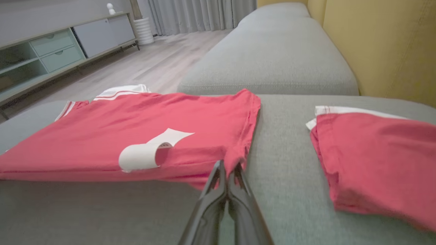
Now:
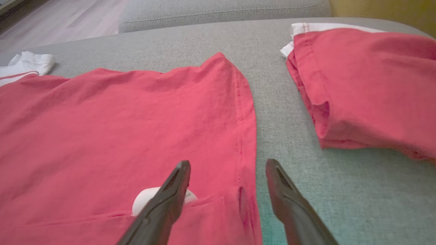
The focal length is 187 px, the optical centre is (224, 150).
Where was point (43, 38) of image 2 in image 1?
[113, 85]
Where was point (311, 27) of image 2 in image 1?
[331, 110]
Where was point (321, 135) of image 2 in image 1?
[333, 198]
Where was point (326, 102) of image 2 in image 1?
[337, 173]
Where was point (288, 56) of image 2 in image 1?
[311, 130]
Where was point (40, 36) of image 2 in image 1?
[111, 83]
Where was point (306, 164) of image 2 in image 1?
[320, 221]
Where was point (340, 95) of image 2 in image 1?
[350, 168]
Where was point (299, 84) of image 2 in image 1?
[319, 153]
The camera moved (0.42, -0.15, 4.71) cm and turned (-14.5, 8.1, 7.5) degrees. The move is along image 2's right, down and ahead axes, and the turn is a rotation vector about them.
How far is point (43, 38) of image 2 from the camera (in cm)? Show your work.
In image 1: (113, 85)
Lens distortion: too large to triangulate
Depth: about 131.4 cm
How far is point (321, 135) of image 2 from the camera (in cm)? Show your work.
In image 1: (333, 198)
Lens distortion: small
With the camera's turn undone = (333, 198) rotated by (14.5, -8.1, -7.5) degrees = (300, 137)
Parallax in x = 300 - 321 = -21 px
Pixels from centre = 300 - 224 = 76 px
Depth = (focal length * move right - pixels from centre * move ahead) / parallax = (187 * 0.42 - 76 * 4.71) / (-21) = (78.54 - 357.96) / (-21) = -279.42 / (-21) = 13.3 cm
